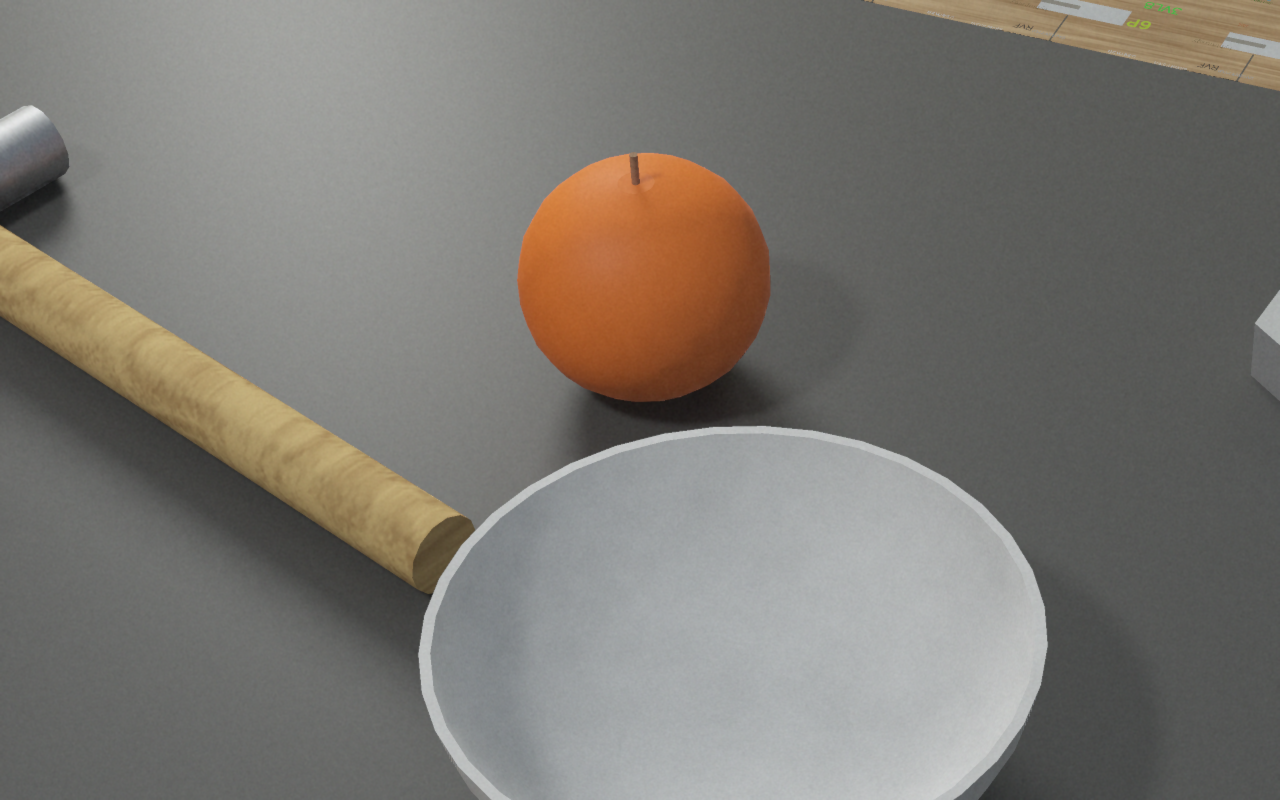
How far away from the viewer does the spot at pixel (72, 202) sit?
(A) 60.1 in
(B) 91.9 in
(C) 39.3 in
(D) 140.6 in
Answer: C
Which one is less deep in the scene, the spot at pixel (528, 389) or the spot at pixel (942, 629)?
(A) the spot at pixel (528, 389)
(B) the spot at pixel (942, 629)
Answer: B
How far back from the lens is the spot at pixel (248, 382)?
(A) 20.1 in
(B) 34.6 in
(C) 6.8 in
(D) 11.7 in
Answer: B
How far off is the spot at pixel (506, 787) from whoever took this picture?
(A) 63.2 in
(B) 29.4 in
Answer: B
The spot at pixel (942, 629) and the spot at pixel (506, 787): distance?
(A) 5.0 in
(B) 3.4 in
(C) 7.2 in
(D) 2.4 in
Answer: A
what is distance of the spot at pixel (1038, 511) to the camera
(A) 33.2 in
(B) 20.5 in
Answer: A
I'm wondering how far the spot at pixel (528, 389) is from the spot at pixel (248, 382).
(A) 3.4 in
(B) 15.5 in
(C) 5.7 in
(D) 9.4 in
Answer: A
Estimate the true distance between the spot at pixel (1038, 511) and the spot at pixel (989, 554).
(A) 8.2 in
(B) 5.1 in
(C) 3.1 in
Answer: C
